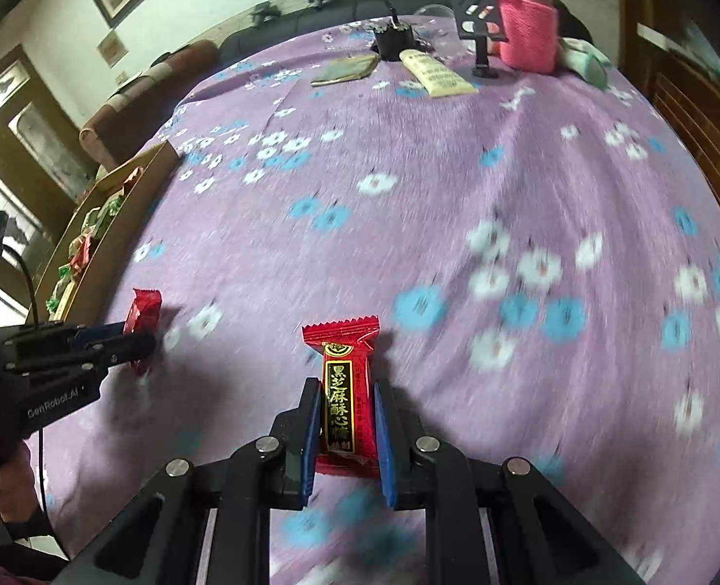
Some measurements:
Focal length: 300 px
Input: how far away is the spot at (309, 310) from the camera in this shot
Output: Approx. 0.157 m.
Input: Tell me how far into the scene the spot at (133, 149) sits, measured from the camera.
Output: Approx. 1.000 m.
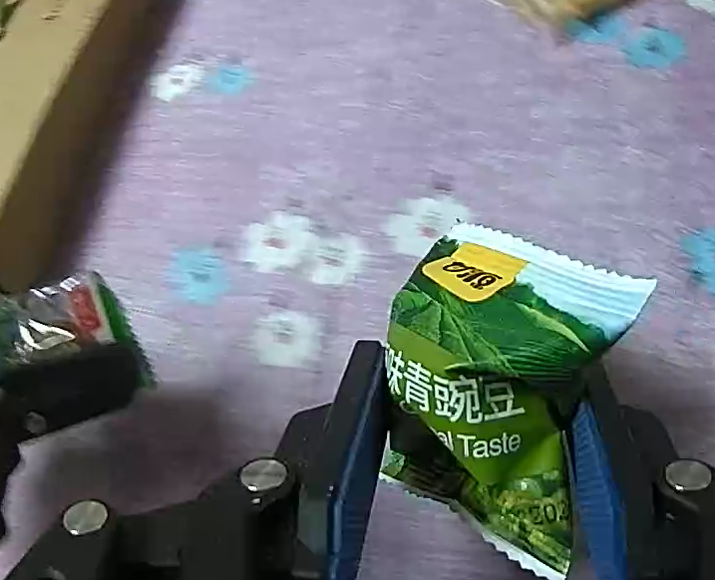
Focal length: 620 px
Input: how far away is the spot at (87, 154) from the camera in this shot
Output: Approx. 0.257 m.
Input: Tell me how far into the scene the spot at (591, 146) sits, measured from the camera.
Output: Approx. 0.178 m.
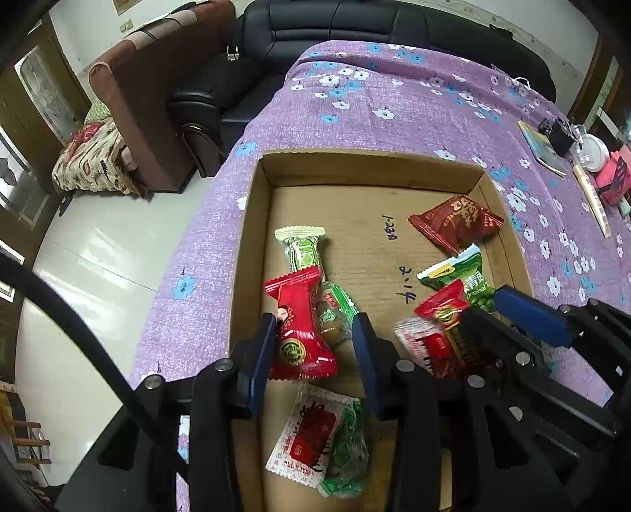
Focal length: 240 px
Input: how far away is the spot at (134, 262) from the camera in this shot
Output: Approx. 1.053 m.
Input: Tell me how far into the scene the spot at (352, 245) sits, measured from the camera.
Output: Approx. 0.178 m.
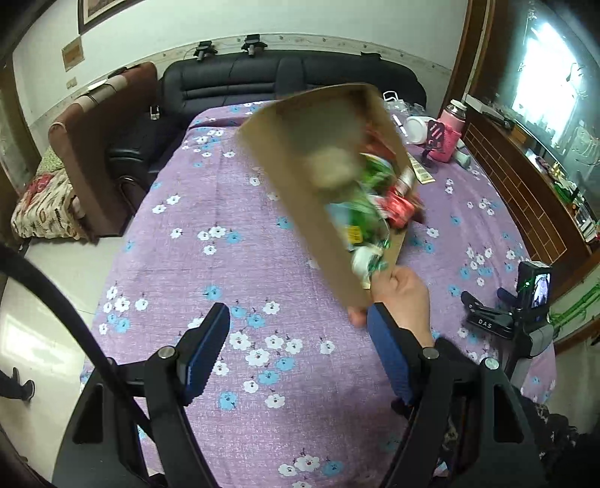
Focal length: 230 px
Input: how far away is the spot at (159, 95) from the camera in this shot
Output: Approx. 1.110 m.
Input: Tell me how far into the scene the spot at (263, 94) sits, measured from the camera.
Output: Approx. 1.217 m.
